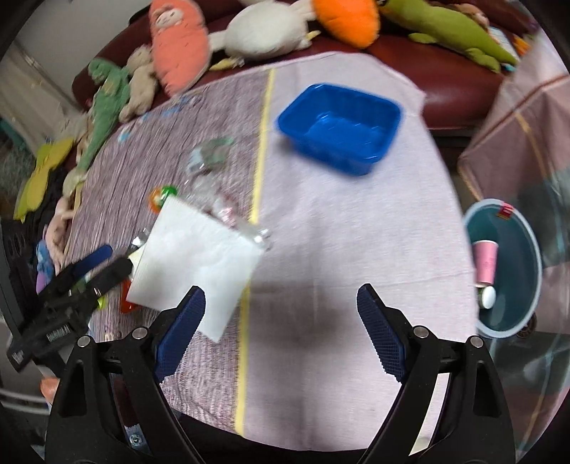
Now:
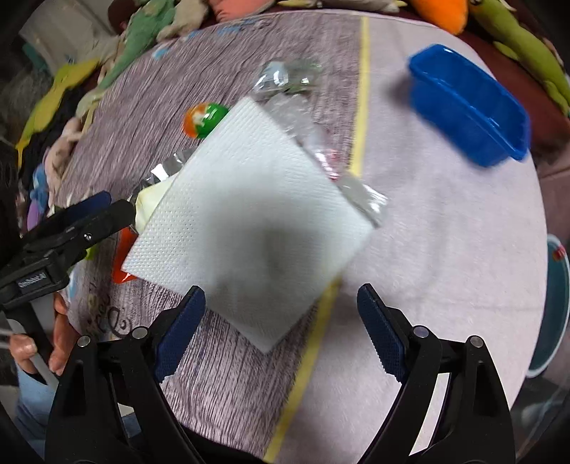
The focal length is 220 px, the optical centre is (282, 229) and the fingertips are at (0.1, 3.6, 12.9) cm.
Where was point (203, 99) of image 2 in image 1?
[160, 181]
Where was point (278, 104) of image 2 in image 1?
[196, 186]
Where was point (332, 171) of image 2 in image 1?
[229, 223]
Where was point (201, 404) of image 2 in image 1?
[184, 387]
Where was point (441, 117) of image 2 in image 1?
[314, 153]
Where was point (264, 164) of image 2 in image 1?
[188, 229]
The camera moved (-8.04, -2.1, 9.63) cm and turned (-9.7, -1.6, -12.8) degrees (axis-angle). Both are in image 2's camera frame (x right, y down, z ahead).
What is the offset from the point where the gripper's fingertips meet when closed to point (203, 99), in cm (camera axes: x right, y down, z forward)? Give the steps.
In image 1: (160, 181)
Lens distortion: too large to triangulate
Depth by eye ≈ 24.8 cm
Right of the camera ≈ -10.7 cm
Down from the camera ≈ -17.8 cm
Offset = (right, down, depth) − fingertips = (-10.7, -17.8, 24.8) − (0.1, 3.6, 12.9) = (-10.8, -21.4, 11.9) cm
Between the fingers? no
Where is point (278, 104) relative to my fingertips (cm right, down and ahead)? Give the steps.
In image 1: (196, 186)
Lens distortion: too large to triangulate
Depth by eye ≈ 16.6 cm
Right of the camera ≈ -0.3 cm
Down from the camera ≈ -10.7 cm
Offset = (right, down, depth) − fingertips = (-0.3, -10.7, 16.6) − (0.1, 3.6, 12.9) = (-0.4, -14.3, 3.7) cm
Between the fingers? no
